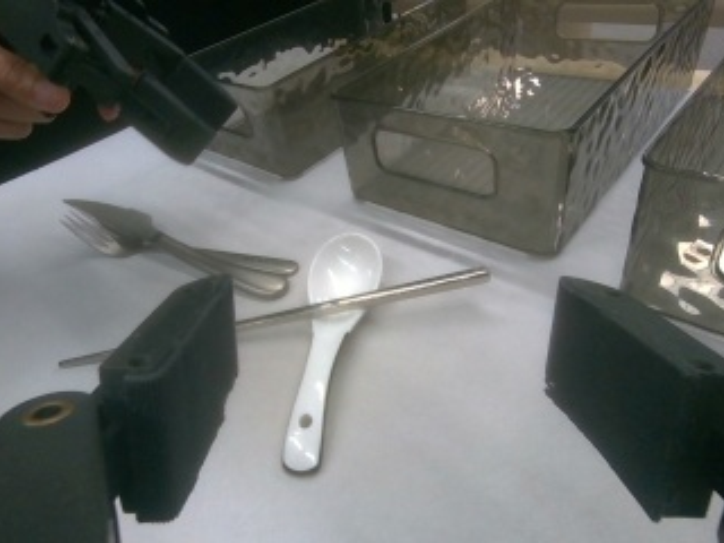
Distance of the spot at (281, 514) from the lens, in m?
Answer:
~0.190 m.
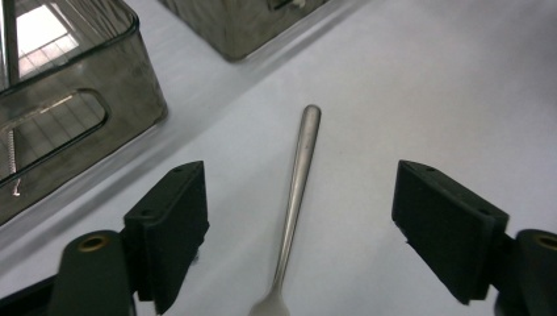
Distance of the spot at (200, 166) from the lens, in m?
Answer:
~0.095 m.
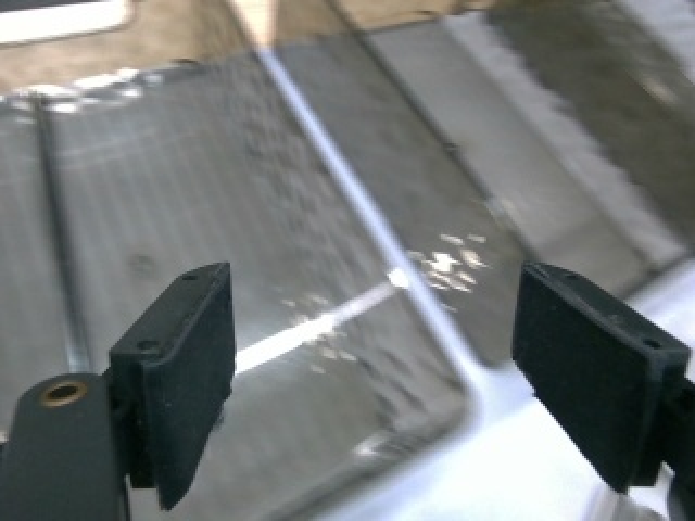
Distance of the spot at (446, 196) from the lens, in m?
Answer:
~0.220 m.
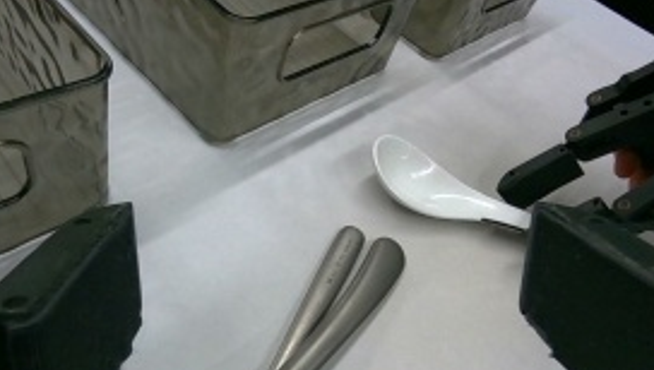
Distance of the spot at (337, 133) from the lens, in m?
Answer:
~0.301 m.
